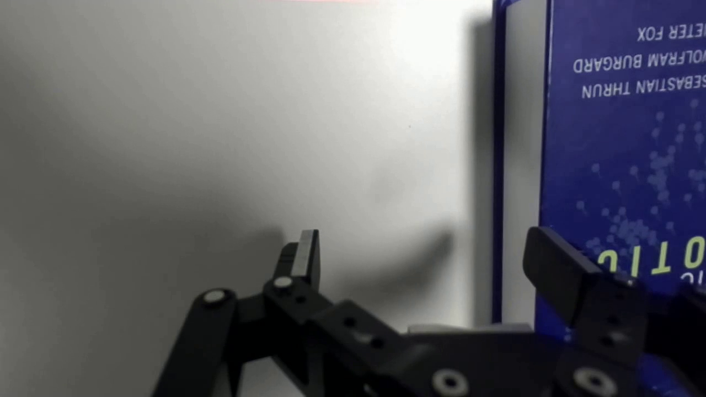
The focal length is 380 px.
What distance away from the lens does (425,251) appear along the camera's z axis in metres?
0.194

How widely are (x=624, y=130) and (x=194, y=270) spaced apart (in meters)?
0.197

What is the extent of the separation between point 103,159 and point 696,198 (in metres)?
0.260

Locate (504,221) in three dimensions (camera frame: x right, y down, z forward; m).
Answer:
(0.080, 0.012, 0.191)

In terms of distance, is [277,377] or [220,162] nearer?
[220,162]

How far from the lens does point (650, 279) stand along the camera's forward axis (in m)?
0.175

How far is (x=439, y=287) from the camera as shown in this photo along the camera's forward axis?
0.199 meters

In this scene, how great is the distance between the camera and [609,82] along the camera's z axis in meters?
0.149

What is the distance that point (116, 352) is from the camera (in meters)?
0.180

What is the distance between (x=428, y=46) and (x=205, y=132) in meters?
0.107

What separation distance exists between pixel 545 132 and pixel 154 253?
6.93 inches

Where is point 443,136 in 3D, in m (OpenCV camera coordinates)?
(0.046, -0.030, 0.182)

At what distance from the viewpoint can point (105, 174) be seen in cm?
16.3

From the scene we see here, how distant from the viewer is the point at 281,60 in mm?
164

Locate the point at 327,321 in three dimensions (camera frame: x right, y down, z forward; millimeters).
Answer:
(-5, 29, 89)

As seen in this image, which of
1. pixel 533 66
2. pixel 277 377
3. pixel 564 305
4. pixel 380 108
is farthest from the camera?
pixel 277 377

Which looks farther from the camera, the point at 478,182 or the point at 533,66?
the point at 478,182

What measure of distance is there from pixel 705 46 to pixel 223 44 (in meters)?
0.196

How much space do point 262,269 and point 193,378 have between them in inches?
4.17

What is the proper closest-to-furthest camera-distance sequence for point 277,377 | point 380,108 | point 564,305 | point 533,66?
point 564,305
point 533,66
point 380,108
point 277,377

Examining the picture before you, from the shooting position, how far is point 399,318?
200 millimetres

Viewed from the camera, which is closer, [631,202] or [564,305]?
[564,305]

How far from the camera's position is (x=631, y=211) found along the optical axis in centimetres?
16.4
